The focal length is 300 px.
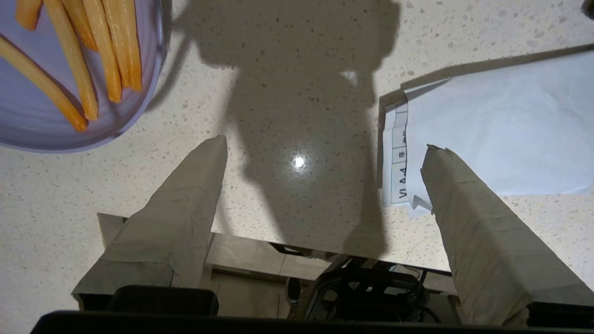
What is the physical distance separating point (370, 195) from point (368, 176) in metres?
0.020

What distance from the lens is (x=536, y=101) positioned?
20.3 cm

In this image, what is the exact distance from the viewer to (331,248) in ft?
0.993

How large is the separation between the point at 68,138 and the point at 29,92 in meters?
0.040

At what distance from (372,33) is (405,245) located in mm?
205

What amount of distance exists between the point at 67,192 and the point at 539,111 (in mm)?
383

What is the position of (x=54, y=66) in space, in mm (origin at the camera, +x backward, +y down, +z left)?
(-200, -69, 164)

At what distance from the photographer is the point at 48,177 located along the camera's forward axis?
25.8cm

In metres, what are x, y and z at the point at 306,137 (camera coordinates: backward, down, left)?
(-0.233, -0.024, -0.006)

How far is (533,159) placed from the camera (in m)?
0.224

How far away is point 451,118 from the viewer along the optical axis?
0.207 m

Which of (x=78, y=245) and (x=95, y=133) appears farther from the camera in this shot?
(x=78, y=245)

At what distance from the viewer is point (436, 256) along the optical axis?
1.010 feet

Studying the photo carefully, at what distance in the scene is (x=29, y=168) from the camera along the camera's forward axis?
25.3cm

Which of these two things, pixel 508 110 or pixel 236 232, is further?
pixel 236 232

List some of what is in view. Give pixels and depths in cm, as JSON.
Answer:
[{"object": "white paper sheet", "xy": [501, 130], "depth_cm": 21.3}, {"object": "plate", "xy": [27, 116], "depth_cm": 21.5}]

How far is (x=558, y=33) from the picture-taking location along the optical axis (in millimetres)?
189
